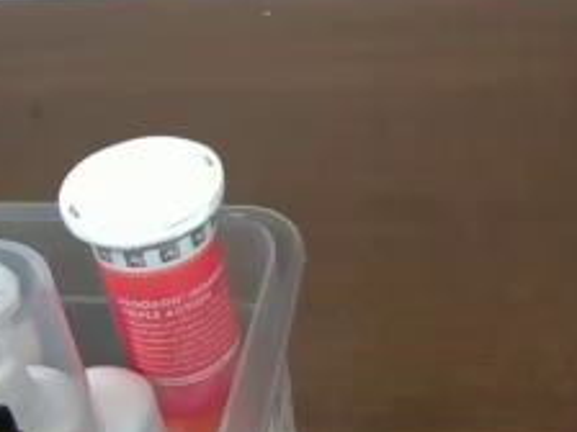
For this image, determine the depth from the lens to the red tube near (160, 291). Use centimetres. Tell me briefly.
Looks like 18.7 centimeters.
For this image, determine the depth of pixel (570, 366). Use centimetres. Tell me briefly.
Looks like 30.7 centimeters.
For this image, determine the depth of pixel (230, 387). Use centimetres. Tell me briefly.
Looks like 20.9 centimeters.
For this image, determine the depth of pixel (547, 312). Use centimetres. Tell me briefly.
Looks like 32.9 centimeters.
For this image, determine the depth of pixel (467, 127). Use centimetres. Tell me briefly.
Looks like 44.3 centimeters.
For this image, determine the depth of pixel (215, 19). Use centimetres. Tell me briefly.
Looks like 58.8 centimeters.
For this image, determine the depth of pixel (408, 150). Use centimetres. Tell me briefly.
Roughly 43.2 centimeters.
